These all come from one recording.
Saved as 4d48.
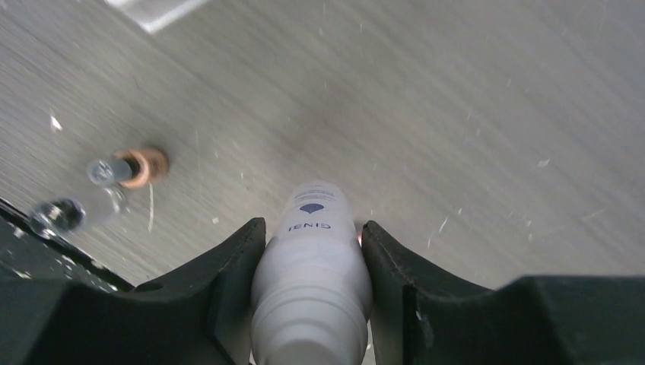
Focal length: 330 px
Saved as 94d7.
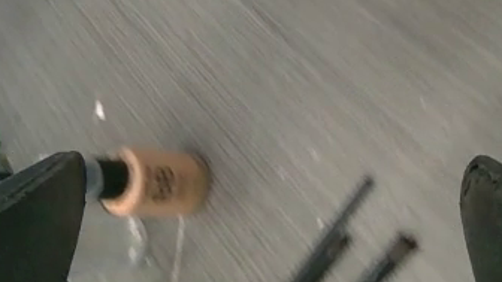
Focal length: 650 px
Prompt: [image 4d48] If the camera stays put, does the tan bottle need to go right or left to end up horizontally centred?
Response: right

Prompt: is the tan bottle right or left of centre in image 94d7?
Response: left

